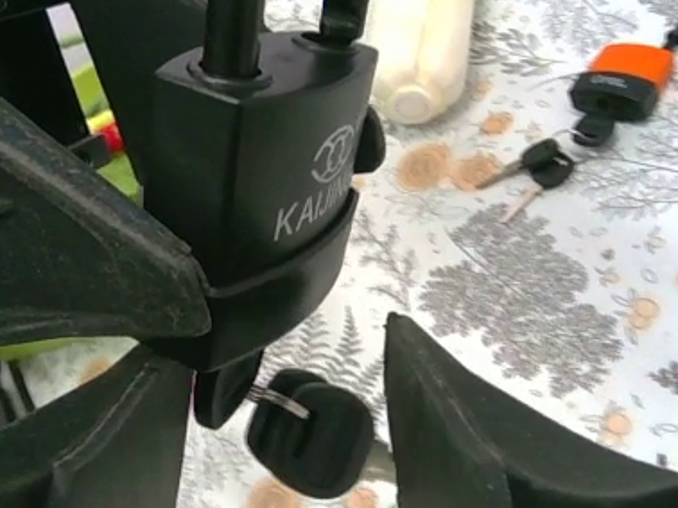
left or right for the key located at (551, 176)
right

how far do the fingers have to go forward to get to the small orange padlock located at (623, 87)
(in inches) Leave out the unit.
9.3

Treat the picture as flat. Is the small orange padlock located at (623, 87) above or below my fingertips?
above

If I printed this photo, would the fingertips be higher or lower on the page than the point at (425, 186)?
lower

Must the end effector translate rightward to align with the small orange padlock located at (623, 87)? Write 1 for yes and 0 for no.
1

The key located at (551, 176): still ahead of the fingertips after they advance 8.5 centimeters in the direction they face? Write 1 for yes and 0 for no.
1

